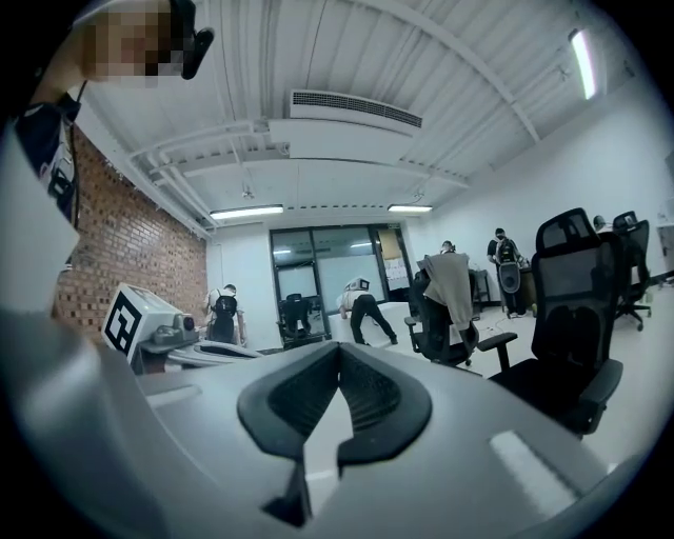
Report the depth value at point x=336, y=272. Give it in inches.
145.9in
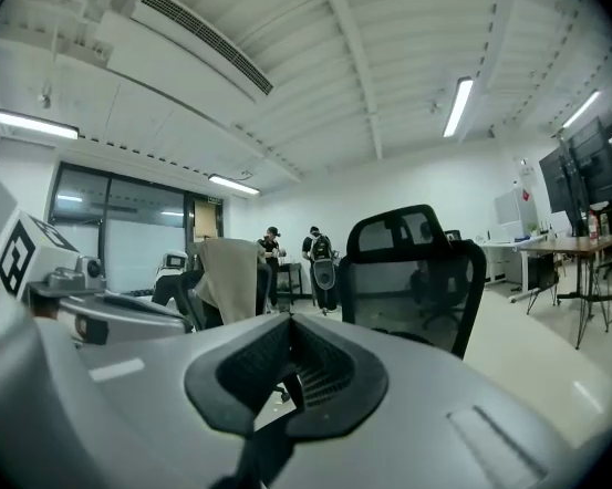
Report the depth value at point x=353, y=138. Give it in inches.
102.0in
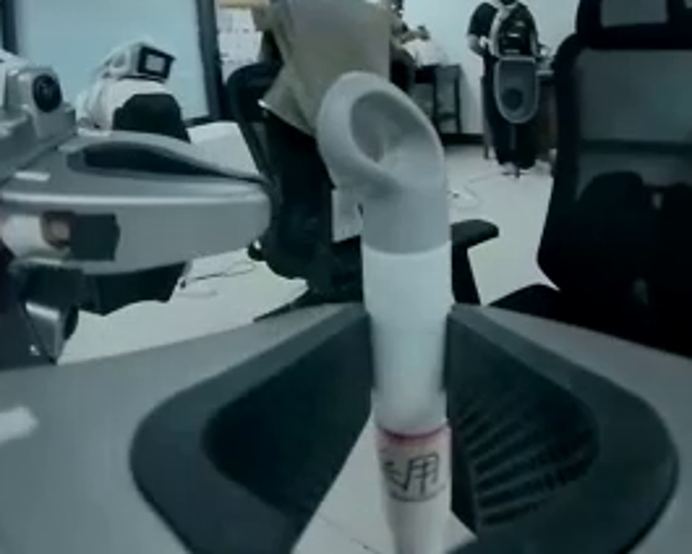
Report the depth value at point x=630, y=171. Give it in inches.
23.4in
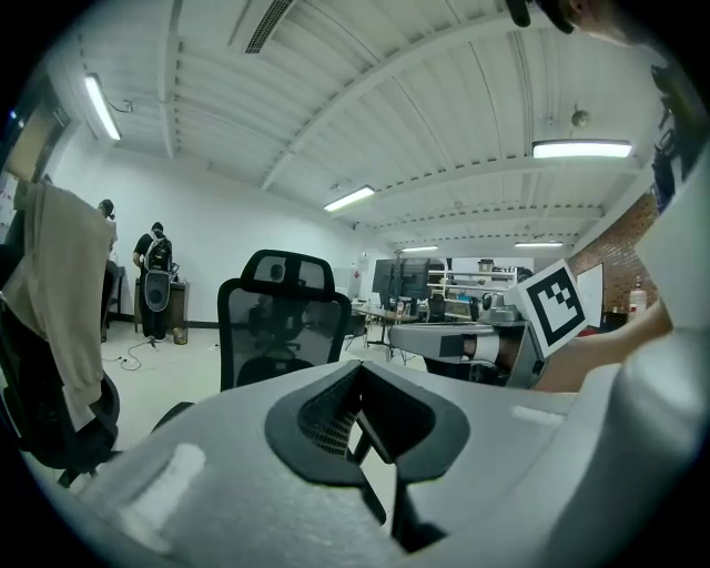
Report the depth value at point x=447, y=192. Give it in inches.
103.5in
